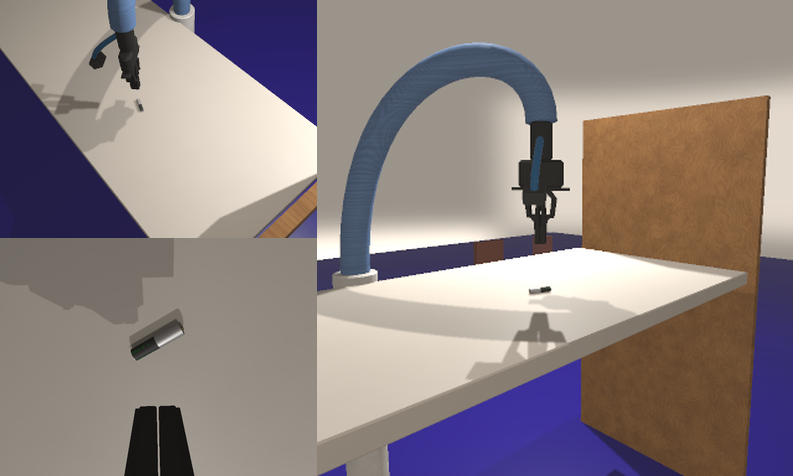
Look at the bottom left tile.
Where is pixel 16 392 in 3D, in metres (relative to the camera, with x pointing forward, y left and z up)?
(0.220, 0.128, -0.032)

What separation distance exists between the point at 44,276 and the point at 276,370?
0.20 m

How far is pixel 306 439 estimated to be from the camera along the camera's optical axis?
0.26 meters

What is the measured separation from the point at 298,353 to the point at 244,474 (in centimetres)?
15.7

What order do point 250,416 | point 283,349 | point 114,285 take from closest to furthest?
1. point 114,285
2. point 283,349
3. point 250,416

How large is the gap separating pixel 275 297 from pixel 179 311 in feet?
0.24

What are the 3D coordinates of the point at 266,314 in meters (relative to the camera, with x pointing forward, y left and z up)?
(0.191, -0.083, 0.033)

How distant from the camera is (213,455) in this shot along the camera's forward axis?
26.6cm

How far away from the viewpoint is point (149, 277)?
17.5cm

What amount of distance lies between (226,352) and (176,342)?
4.4cm

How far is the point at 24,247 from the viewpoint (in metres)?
0.16

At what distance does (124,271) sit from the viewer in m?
0.17

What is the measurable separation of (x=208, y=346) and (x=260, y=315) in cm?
4.6

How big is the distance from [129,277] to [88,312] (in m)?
0.04

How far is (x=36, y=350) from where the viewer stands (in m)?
0.20

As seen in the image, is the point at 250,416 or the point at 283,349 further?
the point at 250,416

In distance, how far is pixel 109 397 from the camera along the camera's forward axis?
22.5 cm

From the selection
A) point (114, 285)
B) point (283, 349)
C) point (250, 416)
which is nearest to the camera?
point (114, 285)

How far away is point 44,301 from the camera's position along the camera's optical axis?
0.18 m

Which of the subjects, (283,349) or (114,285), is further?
(283,349)

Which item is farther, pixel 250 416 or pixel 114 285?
pixel 250 416

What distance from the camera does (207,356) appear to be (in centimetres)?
20.7

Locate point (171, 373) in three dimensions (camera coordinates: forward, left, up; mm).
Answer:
(215, -12, -14)
